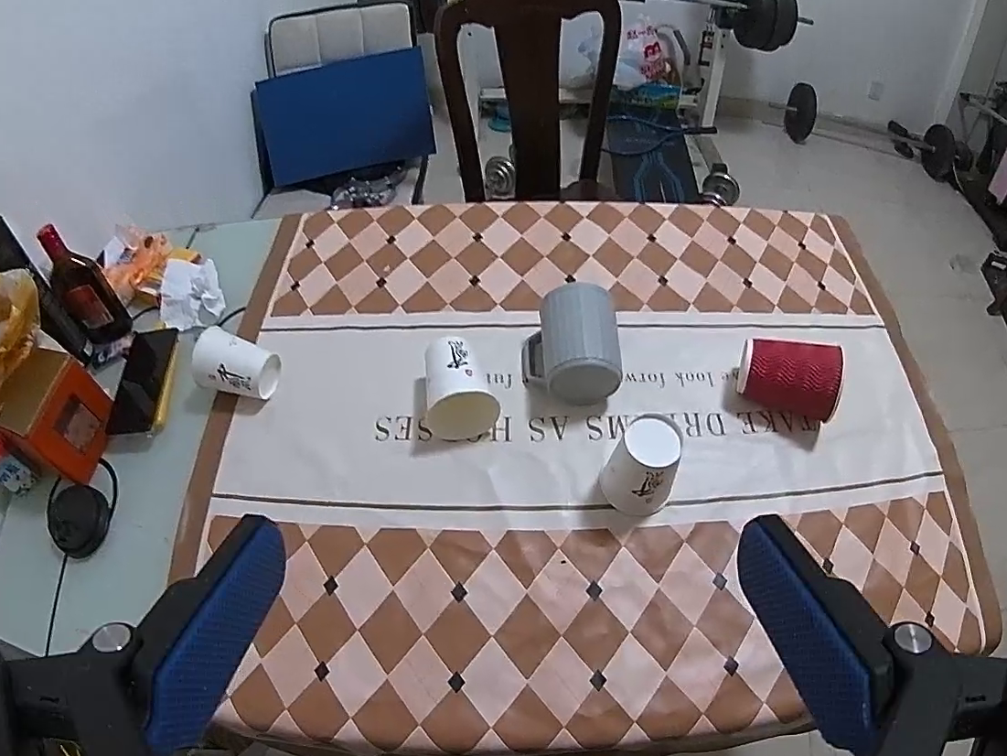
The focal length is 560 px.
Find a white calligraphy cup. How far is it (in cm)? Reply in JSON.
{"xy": [460, 401], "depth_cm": 50.2}
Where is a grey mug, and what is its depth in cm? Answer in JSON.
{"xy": [573, 356], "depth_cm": 51.5}
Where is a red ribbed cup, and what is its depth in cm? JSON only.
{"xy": [770, 384], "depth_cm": 50.6}
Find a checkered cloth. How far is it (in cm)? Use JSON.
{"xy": [400, 641], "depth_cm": 41.5}
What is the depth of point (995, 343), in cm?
153.4
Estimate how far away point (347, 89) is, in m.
1.26
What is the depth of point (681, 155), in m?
1.91
